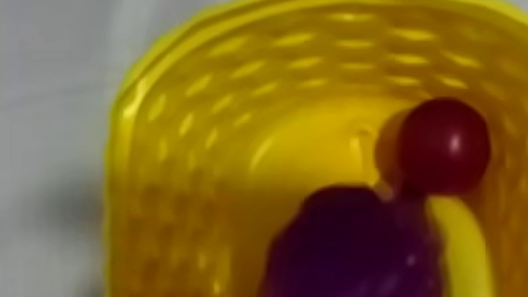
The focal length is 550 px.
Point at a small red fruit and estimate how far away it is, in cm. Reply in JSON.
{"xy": [443, 152], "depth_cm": 26.2}
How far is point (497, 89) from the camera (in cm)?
24.3
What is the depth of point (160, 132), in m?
0.236
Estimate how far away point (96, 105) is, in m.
0.332
